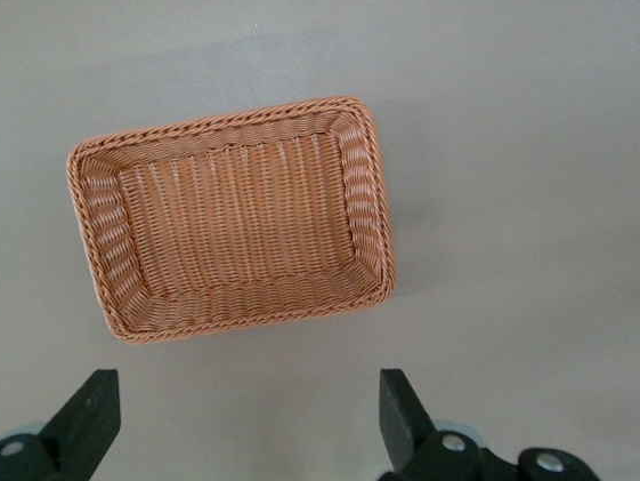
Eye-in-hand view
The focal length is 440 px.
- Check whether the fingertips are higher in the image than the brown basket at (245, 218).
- no
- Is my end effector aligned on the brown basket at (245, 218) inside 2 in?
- yes
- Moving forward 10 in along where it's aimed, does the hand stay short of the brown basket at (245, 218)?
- yes
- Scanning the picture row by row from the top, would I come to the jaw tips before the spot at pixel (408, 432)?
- yes
